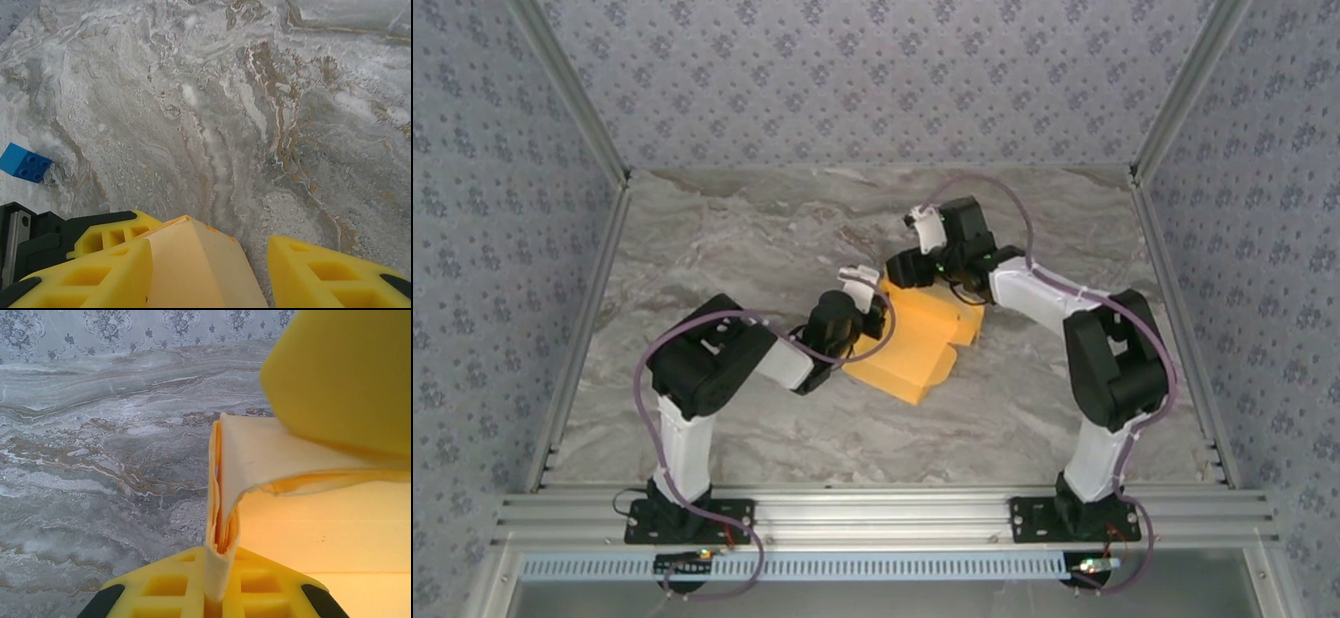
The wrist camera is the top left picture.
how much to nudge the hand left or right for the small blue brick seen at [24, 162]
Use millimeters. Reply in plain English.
The lateral move that lines the hand up with the small blue brick seen at [24, 162] is 204 mm to the left.
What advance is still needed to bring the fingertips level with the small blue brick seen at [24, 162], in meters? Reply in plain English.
To be level with the small blue brick seen at [24, 162], the gripper must still advance 0.18 m.
